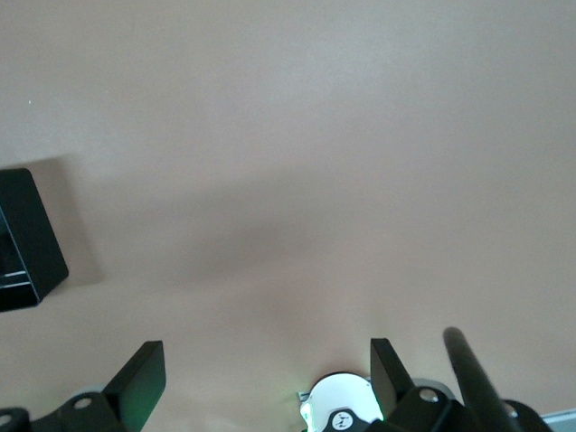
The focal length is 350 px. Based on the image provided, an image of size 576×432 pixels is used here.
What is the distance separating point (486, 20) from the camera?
0.55m

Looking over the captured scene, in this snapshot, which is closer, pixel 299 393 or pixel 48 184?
pixel 48 184

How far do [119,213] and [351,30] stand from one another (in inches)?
20.30

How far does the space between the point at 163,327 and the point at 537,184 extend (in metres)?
0.76

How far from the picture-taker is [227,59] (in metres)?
0.57

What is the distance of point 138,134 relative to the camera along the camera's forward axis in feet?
2.00

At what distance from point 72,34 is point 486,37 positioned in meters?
0.67

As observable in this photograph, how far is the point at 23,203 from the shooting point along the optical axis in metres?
0.59

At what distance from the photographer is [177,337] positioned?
72.0 cm

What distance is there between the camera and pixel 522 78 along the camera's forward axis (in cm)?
56.8

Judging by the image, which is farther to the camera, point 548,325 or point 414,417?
point 548,325

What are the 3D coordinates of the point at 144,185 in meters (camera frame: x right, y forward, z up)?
(-0.260, 0.634, 0.055)

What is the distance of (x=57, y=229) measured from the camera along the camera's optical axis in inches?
25.98

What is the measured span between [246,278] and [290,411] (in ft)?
1.09

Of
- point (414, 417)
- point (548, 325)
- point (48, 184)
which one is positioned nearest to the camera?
point (414, 417)

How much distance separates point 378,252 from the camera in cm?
65.8

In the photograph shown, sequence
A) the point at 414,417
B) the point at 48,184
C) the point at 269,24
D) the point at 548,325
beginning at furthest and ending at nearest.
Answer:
the point at 548,325 > the point at 48,184 > the point at 269,24 > the point at 414,417

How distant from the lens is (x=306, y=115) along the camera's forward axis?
59.4 centimetres

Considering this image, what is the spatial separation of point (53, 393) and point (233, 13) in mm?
860

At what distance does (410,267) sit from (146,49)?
0.60 m

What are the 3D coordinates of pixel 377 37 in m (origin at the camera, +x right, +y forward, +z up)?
(0.144, 0.558, 0.287)

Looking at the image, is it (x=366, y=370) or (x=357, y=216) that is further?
(x=366, y=370)

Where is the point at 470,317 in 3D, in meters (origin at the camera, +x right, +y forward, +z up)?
(0.365, 0.690, -0.203)
